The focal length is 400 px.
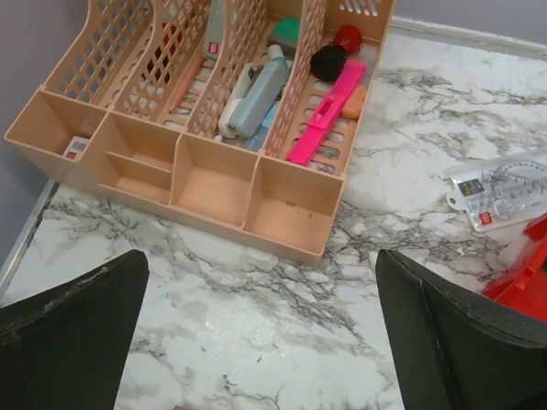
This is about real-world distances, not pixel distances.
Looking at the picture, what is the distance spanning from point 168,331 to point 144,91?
262 millimetres

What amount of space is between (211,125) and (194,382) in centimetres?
26.9

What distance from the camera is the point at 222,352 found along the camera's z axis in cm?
38.4

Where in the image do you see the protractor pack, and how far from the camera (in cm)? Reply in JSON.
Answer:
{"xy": [522, 189], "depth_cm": 44.7}

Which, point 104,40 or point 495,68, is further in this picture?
point 495,68

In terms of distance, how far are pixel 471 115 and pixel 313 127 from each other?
0.21 meters

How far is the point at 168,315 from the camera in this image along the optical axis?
1.310ft

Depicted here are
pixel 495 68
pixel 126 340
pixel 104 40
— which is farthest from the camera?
pixel 495 68

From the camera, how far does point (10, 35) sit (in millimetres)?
403

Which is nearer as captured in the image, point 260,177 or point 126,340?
point 126,340

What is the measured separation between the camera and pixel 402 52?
539 mm

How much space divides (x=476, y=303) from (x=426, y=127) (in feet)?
1.44

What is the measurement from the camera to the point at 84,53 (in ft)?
1.46

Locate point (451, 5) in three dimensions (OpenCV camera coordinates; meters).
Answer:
(0.243, -0.272, 0.533)

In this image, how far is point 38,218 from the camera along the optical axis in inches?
17.95

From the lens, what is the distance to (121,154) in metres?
0.43

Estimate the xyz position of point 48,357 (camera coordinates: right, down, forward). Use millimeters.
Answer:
(-48, 33, 85)

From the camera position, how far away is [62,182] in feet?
1.49
